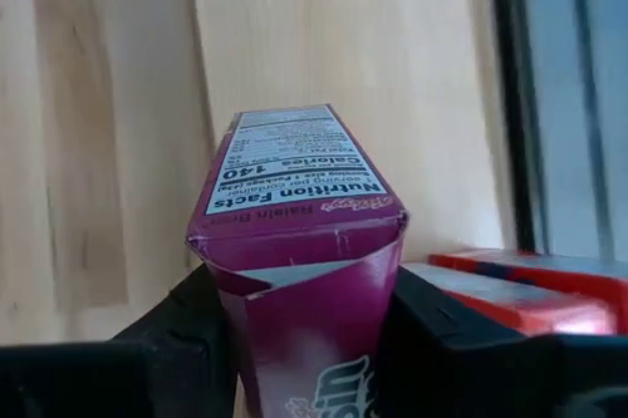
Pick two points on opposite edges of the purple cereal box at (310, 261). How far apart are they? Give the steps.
Actual size ≈ 3.3 cm
Endpoints: (204, 261), (400, 261)
Apparent size = 400 − 204 = 196 px
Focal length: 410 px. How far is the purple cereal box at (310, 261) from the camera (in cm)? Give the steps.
Distance from the camera = focal length × actual size ÷ apparent size = 410 × 3.3 ÷ 196 = 6.9 cm
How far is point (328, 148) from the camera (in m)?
0.09
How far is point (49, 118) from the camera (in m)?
0.26
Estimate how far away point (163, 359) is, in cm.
4.4
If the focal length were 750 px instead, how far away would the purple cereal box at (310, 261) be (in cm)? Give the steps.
Distance from the camera = focal length × actual size ÷ apparent size = 750 × 3.3 ÷ 196 = 12.6 cm
